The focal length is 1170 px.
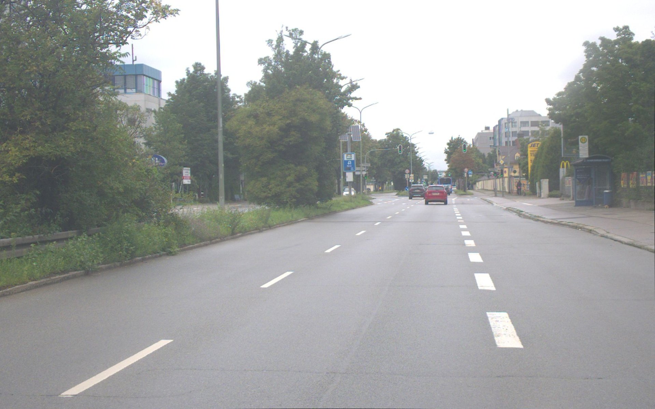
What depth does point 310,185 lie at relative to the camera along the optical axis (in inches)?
2024

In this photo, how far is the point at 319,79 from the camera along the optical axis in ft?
176

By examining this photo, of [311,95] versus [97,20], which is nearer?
[97,20]

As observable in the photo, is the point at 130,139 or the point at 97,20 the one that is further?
the point at 130,139

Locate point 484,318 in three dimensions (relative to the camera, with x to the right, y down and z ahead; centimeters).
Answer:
(179, 133, 1319)

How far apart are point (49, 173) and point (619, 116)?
41.0 meters

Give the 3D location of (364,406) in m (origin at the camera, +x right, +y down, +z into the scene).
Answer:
(0.27, 1.41, 8.03)

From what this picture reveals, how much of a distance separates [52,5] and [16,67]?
1554 mm

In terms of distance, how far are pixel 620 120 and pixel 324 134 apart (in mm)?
15969

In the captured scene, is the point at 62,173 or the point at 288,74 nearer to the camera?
the point at 62,173

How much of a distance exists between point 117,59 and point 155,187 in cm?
584

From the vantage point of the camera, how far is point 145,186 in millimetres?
22434

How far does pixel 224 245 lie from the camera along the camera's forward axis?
28.6 meters

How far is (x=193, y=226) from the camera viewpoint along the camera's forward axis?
26.4 meters

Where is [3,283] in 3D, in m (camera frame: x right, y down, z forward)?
(-4.31, 1.11, 15.66)

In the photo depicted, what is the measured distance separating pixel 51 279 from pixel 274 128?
35194mm

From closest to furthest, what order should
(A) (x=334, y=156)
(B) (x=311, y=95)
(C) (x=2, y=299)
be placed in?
1. (C) (x=2, y=299)
2. (B) (x=311, y=95)
3. (A) (x=334, y=156)

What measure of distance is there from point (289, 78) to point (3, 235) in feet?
125

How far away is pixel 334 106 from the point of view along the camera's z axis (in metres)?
52.5

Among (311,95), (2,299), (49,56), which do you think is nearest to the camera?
(2,299)

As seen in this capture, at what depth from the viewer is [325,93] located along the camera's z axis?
53.6 m

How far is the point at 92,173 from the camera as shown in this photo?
20.0m

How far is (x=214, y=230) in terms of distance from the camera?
2870 cm
